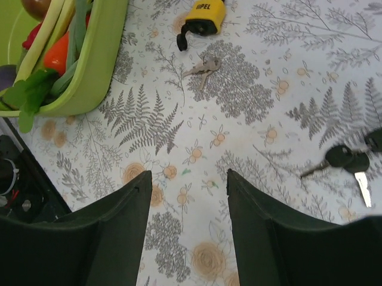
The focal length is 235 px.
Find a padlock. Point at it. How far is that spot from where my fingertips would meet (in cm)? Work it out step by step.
Where the fingertips would meet: at (189, 175), depth ≈ 14.9 cm
Padlock: at (206, 12), depth ≈ 30.2 cm
Forward = object depth - fingertip depth = 30.2 - 14.9 = 15.3 cm
Right of the fingertips ≈ 2.1 cm
Down from the fingertips ≈ -19.2 cm
Straight-line distance = sqrt(forward^2 + right^2 + down^2) = sqrt(15.3^2 + 2.1^2 + (-19.2)^2) = 24.6 cm
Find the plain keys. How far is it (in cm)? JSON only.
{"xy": [203, 67], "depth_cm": 31.5}
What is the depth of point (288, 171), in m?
0.26
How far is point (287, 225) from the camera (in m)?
0.06
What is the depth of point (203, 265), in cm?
27.1
